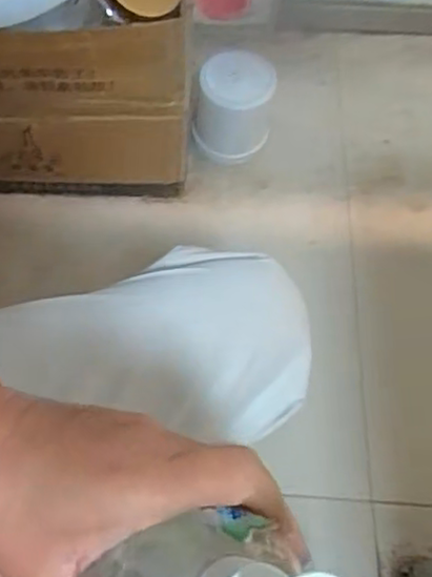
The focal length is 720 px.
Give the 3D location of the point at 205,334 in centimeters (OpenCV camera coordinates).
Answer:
(-0.8, 3.2, 52.1)

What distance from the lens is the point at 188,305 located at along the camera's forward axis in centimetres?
52.5

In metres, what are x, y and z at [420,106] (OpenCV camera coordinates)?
(0.337, -0.303, 1.213)

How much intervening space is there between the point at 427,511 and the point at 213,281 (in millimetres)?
541

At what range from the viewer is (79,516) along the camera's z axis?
0.26 metres

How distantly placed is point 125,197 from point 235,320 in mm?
598

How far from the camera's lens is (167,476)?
266 millimetres

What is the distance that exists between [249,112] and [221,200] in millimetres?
142

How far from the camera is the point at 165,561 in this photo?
28.6 cm

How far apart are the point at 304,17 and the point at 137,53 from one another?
525 mm

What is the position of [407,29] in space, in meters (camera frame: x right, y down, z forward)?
(0.332, -0.453, 1.266)

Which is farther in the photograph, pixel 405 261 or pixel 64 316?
pixel 405 261

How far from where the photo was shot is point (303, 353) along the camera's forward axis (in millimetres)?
564

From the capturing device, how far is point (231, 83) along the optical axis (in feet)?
3.33

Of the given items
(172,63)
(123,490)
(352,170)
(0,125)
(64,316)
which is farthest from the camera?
(352,170)

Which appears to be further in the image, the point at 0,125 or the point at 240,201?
the point at 240,201

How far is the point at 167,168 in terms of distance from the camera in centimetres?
101.7

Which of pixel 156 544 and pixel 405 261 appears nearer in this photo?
pixel 156 544

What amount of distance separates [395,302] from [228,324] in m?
0.61

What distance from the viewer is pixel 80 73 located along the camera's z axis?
0.82 m

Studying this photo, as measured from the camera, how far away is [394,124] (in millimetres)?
1180

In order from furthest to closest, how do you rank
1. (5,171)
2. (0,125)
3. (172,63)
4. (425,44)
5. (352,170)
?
1. (425,44)
2. (352,170)
3. (5,171)
4. (0,125)
5. (172,63)

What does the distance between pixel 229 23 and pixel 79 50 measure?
0.49 meters
